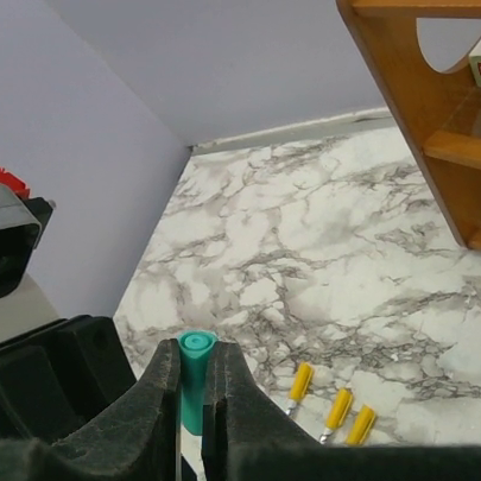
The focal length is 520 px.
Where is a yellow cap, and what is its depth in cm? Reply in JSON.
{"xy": [342, 403], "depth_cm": 50.1}
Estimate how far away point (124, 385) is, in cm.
20.7
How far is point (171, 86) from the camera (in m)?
0.821
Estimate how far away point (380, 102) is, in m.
0.683
